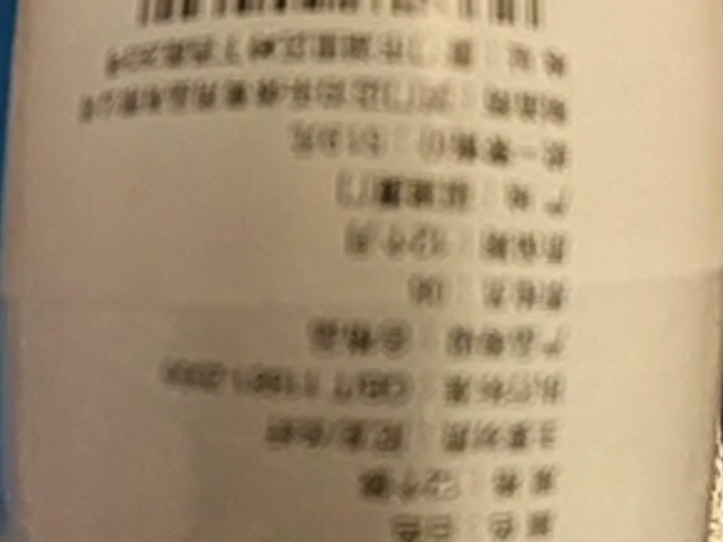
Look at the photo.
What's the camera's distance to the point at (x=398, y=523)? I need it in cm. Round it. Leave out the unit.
4

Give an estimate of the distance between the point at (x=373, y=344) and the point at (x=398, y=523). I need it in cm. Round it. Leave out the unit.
1

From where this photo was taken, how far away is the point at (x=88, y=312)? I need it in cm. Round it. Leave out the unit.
5

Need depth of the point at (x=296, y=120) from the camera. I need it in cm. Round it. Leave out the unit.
4

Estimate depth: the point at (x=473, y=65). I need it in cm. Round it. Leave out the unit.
4

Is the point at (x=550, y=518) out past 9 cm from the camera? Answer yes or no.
no

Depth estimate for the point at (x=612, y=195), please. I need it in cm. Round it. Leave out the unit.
5

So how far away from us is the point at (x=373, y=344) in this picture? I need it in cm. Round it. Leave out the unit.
4

